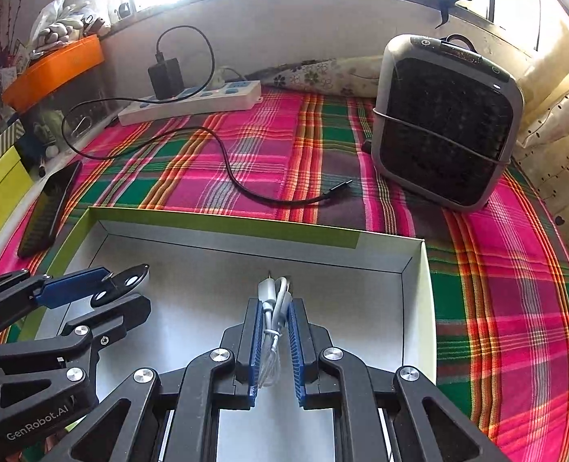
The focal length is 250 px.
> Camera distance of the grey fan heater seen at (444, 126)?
0.142 m
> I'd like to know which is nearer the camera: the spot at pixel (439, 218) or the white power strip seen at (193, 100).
the spot at pixel (439, 218)
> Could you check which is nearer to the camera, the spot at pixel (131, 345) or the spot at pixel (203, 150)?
the spot at pixel (131, 345)
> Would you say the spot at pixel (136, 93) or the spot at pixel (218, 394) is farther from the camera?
the spot at pixel (136, 93)
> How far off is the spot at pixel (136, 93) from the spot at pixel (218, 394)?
0.619 m
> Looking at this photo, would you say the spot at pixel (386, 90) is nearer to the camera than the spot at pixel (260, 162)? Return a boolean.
true
